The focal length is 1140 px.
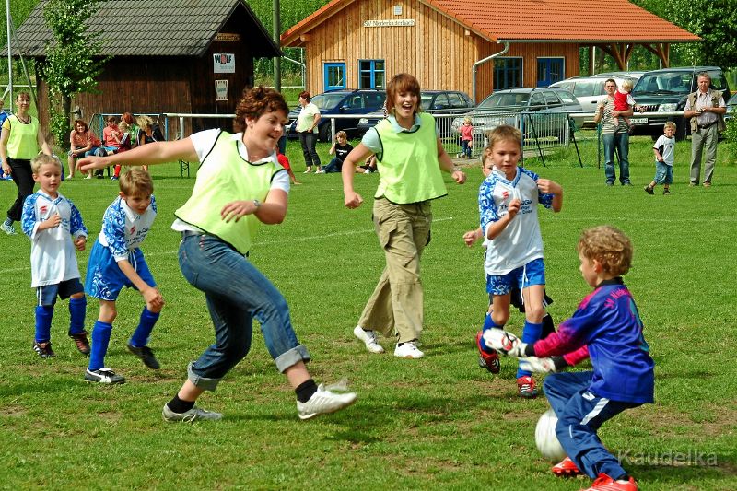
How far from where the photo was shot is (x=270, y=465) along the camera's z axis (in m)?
5.82

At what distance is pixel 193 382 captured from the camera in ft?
21.4

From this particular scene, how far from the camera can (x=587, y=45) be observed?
54.0m

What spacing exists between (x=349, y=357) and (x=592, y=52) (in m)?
50.4

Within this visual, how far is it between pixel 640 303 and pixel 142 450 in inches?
223

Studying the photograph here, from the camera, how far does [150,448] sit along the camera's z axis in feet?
20.2

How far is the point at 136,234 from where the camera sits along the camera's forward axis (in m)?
7.66

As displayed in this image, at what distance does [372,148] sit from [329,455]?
3.08m

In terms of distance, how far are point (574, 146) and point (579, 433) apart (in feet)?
80.5

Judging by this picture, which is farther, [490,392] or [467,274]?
[467,274]

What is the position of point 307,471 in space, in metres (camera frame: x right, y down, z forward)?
(-0.31, 1.13, 5.73)

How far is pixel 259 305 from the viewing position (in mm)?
5984

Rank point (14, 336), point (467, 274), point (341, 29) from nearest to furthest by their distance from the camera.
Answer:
point (14, 336) < point (467, 274) < point (341, 29)

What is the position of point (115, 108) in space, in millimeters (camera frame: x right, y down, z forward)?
(-9348, -5074, 42125)

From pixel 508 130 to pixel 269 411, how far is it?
236cm

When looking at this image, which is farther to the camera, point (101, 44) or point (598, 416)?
point (101, 44)

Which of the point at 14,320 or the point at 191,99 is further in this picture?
the point at 191,99

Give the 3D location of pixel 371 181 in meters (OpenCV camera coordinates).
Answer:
(0.07, -1.40, 24.81)

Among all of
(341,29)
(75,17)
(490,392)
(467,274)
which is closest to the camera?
(490,392)

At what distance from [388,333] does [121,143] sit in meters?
20.3

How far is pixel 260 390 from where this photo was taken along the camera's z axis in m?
7.54

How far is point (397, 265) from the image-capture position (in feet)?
27.9

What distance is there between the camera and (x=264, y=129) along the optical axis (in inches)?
244
